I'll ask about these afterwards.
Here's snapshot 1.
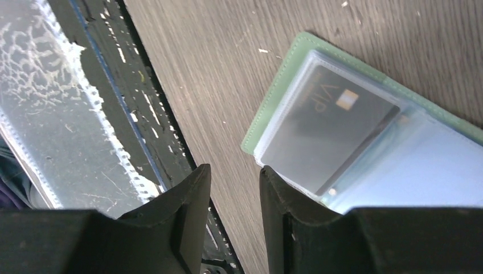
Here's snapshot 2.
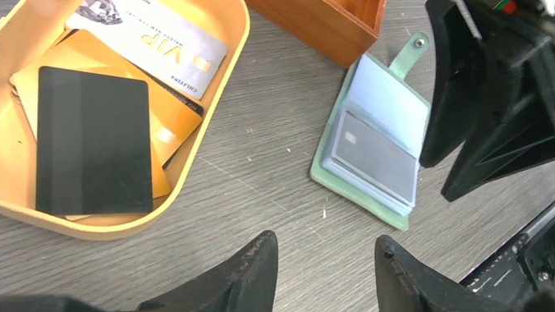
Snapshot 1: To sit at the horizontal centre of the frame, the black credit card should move left.
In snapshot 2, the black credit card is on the left.
